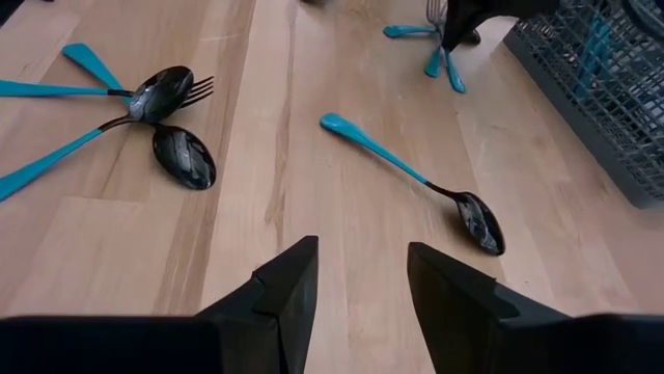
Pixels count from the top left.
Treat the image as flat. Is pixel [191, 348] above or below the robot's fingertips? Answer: below
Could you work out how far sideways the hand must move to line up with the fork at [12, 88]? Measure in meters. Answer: 0.236 metres to the left
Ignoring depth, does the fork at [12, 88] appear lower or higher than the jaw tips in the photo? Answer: higher
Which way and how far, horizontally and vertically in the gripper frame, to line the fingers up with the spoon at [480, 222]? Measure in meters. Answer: 0.114 metres to the right; 0.072 metres down
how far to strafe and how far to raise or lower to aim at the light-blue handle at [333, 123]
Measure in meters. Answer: 0.011 metres to the left; 0.004 metres up
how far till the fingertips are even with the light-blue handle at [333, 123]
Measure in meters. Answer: 0.208 metres
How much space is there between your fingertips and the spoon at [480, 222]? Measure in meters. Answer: 0.209 metres
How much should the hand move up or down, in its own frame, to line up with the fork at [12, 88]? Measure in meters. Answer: 0.038 metres up
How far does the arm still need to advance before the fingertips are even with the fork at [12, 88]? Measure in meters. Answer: 0.147 metres
